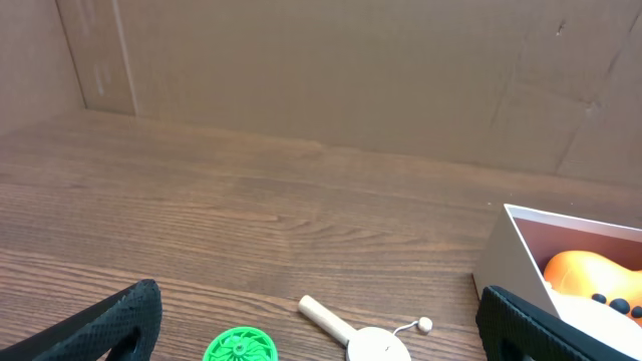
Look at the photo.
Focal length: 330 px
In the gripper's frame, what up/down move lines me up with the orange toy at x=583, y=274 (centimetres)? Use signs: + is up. -12.1
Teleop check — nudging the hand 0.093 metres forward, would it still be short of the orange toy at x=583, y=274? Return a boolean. True
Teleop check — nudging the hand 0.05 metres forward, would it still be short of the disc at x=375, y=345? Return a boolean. True
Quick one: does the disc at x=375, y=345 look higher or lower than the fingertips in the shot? Lower
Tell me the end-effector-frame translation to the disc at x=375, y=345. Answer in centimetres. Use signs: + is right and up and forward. 4.3, -15.7, 10.3
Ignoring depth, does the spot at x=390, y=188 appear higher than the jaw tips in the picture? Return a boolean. True
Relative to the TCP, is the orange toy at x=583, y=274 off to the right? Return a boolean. True
